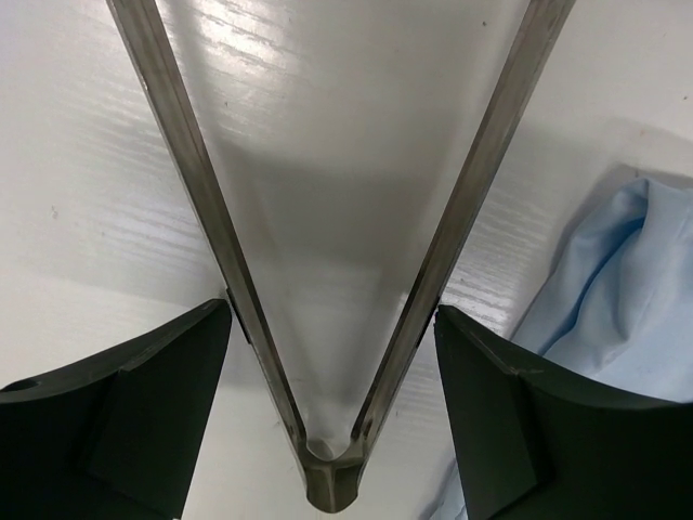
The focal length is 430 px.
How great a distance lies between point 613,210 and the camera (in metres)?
0.124

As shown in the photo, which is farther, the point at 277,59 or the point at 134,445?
the point at 277,59

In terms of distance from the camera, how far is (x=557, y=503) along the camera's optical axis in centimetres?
6.7

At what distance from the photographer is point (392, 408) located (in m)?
0.176

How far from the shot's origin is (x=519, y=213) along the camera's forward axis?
0.137 metres

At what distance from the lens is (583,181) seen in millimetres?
133

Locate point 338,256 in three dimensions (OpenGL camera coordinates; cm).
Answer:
(-0.3, 0.3, -14.3)

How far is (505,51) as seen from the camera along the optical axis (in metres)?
0.115

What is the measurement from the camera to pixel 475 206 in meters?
0.135

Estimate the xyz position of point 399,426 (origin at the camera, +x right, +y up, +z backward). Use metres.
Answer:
(0.022, -0.070, -0.182)

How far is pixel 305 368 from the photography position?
0.165m

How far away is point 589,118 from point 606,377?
99 mm

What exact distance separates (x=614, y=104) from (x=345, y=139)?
78 mm

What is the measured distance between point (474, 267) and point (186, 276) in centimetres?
9.9

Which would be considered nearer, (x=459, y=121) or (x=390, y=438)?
(x=459, y=121)

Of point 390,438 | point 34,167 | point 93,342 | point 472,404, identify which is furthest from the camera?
point 390,438

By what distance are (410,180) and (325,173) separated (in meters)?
0.026

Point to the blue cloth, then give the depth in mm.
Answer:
(627, 283), 125 mm
